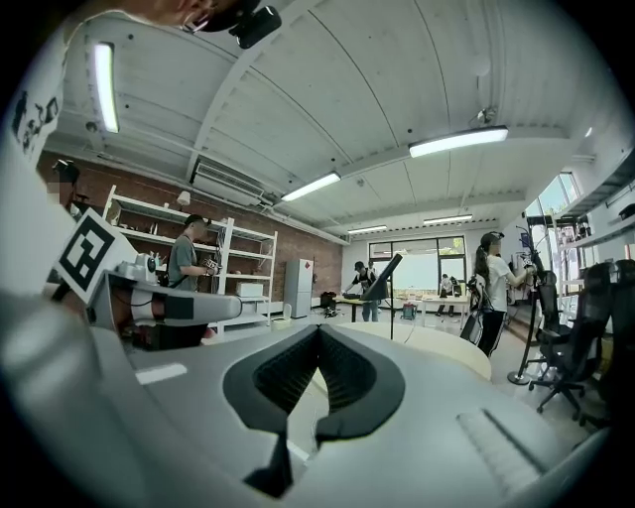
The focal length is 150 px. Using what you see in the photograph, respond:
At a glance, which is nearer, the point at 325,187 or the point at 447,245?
the point at 325,187

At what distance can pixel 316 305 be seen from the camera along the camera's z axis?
423.7 centimetres

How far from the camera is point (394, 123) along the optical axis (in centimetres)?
118.4

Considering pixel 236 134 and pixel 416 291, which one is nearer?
pixel 236 134

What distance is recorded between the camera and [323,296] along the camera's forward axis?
169.68 inches

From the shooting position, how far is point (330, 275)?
4917 mm

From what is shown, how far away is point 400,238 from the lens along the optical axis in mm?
4497

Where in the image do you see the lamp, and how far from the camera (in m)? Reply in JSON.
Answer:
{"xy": [385, 275], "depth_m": 0.675}

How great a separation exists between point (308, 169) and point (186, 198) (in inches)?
72.85

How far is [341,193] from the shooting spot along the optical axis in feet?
9.14

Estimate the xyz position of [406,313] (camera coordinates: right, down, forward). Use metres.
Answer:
(2.135, 1.478, 3.281)

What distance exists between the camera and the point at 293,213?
3.87m

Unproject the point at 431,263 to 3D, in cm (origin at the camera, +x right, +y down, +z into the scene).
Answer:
(336.7, 30.3, 394.8)

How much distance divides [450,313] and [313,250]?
4253 millimetres

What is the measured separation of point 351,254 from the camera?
5.20 meters

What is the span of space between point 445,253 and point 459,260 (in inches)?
18.05

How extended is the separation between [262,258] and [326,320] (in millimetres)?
1894

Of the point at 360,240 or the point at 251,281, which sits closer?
the point at 251,281
